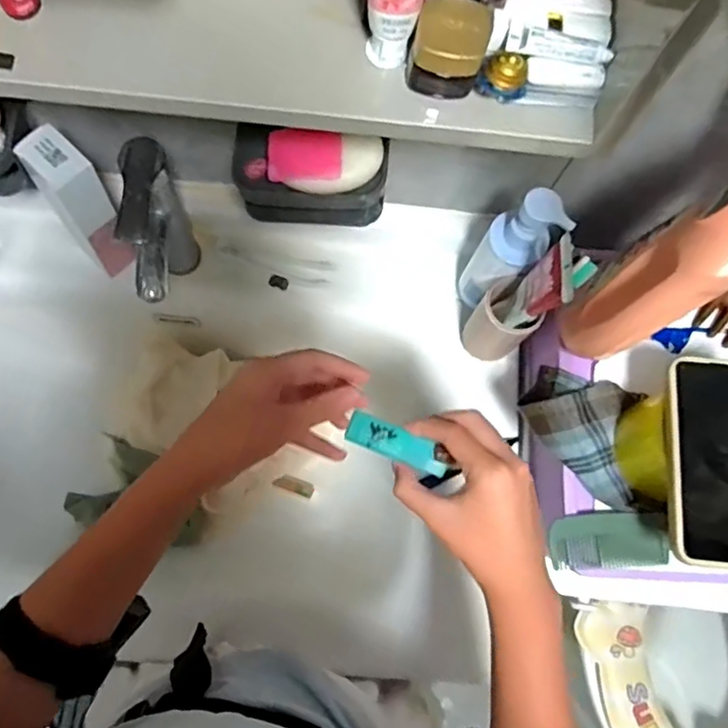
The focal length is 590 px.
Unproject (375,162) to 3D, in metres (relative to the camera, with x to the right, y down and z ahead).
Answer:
(0.008, -0.166, 0.511)

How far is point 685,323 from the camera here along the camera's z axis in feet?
1.990

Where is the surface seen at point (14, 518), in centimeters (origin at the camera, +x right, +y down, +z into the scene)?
(-41.2, 18.3, 65.6)

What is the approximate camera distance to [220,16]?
41.8cm

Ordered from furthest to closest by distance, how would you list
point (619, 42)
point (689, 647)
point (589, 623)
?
point (689, 647) → point (589, 623) → point (619, 42)

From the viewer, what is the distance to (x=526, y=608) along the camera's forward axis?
37.1cm

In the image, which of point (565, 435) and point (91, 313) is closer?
point (565, 435)

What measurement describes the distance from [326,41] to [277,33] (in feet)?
0.113

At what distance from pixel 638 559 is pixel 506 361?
253 millimetres

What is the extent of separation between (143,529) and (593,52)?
0.408 m

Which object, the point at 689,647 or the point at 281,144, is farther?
the point at 689,647

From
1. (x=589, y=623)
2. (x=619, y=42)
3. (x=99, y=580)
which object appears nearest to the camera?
(x=99, y=580)

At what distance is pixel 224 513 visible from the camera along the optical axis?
0.712m

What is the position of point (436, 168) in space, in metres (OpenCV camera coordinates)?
(0.074, -0.204, 0.654)

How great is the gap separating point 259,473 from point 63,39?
49.4cm

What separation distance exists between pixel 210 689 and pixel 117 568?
152 mm

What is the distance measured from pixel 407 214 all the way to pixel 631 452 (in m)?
0.347

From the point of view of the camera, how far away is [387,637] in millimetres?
602

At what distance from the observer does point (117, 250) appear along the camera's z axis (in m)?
0.637

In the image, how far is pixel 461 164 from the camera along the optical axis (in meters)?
0.644

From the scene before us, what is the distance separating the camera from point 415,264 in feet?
2.304

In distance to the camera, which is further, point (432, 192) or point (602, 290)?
point (432, 192)

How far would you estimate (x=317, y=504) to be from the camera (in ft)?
2.380
